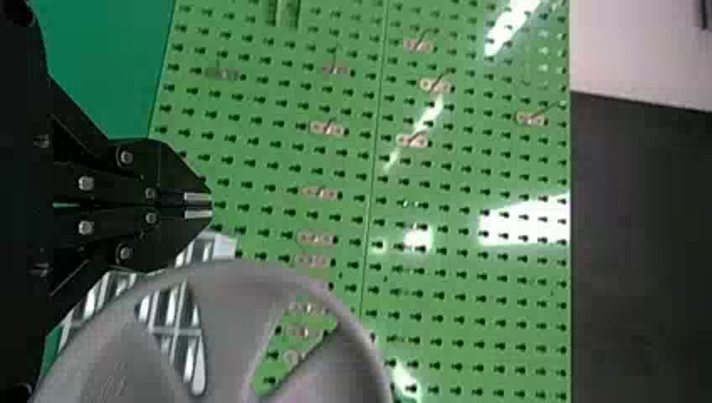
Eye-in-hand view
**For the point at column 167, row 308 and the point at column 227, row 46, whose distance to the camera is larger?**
Probably the point at column 227, row 46.

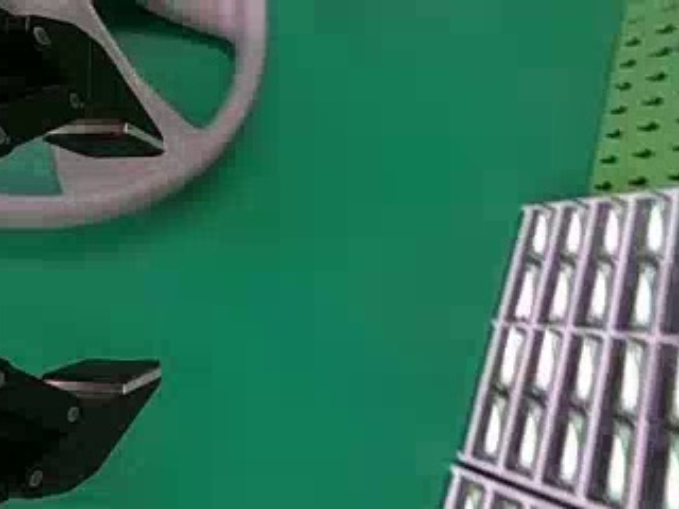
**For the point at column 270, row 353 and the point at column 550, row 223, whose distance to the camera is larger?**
Probably the point at column 550, row 223.

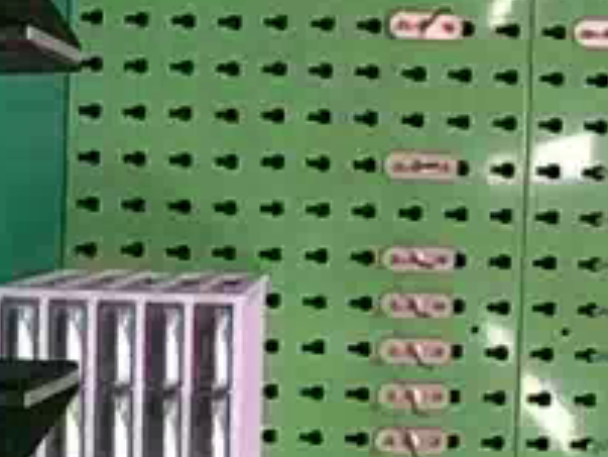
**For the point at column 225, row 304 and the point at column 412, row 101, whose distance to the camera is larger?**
Probably the point at column 412, row 101.

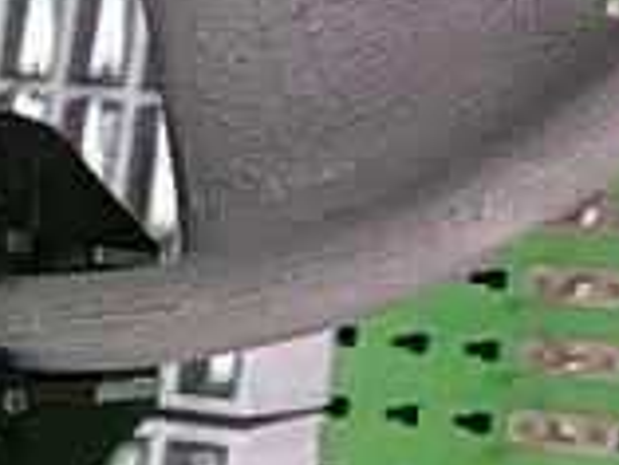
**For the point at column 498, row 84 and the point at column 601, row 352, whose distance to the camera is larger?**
Probably the point at column 601, row 352.

